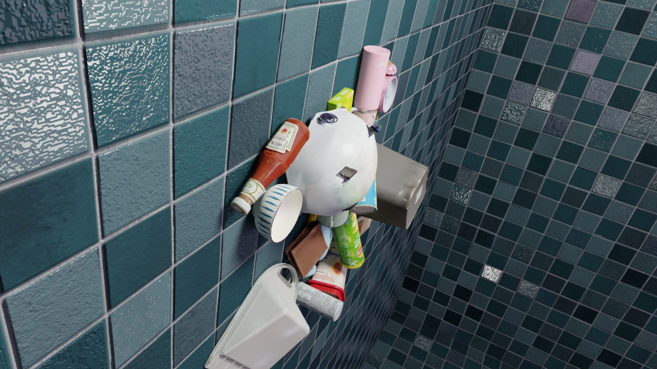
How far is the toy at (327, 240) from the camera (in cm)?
130.1
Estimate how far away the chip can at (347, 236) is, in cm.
133.6
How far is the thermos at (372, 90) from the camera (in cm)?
116.9
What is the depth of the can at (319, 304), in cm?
129.6
